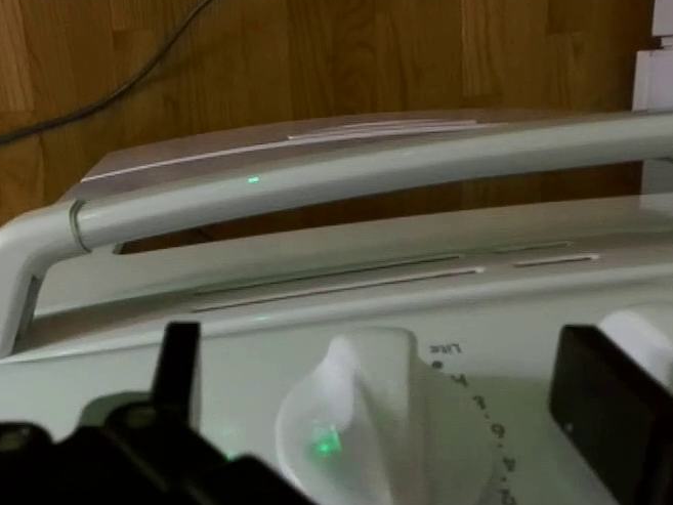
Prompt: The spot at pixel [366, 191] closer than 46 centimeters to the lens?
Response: yep

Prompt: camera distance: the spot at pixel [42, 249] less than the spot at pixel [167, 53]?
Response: yep

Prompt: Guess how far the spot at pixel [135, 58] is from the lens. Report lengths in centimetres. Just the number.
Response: 98.3

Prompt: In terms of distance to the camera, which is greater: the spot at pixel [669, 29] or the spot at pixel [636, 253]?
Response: spot at pixel [669, 29]

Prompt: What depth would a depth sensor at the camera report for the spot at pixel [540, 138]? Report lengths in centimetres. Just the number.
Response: 27.0

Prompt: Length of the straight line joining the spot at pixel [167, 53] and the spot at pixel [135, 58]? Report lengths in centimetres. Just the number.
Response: 4.3

